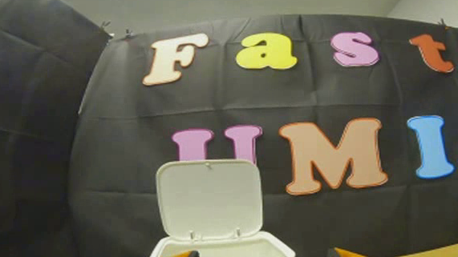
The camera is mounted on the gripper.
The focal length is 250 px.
> Verify: width of the lid > 3 inches?
Yes.
> i need the depth for the lid
(Unit: inches)
17.6
